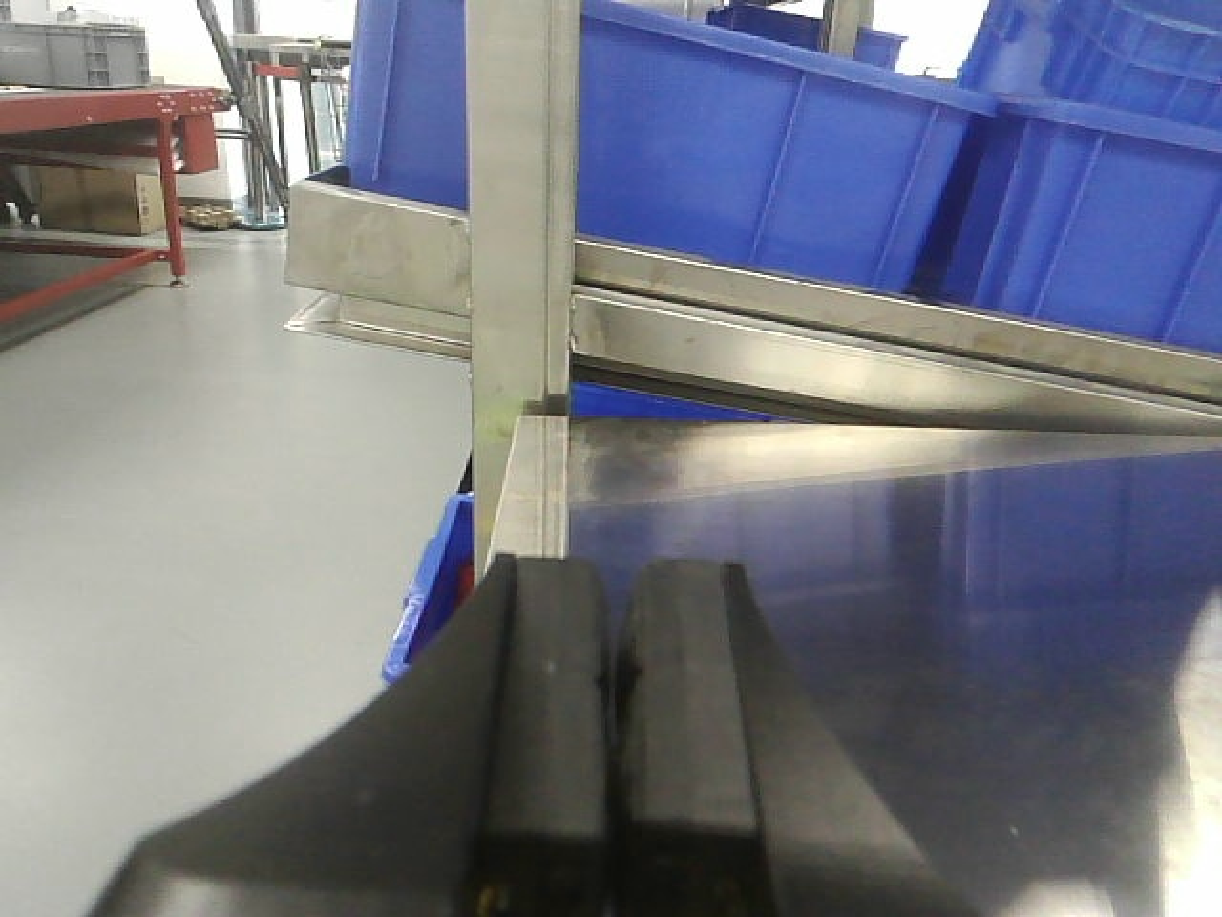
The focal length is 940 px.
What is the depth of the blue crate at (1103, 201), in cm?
62.5
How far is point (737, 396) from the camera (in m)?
0.63
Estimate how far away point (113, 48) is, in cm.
355.1
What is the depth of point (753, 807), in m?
0.07
